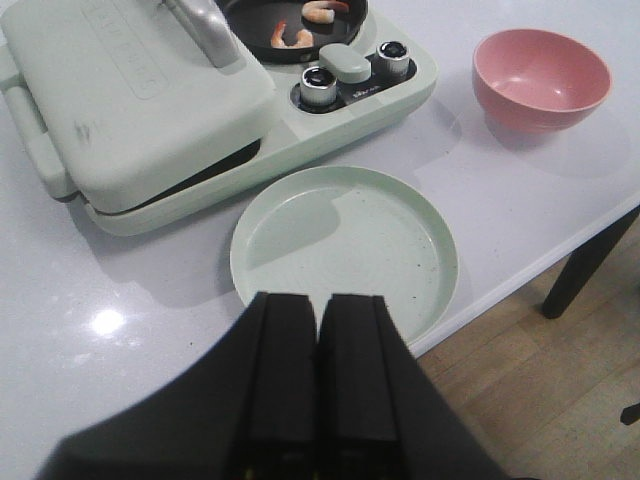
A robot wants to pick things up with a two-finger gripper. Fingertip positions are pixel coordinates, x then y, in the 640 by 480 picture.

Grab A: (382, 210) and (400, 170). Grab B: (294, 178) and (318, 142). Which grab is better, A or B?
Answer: A

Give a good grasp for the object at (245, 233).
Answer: [[361, 195], [373, 166]]

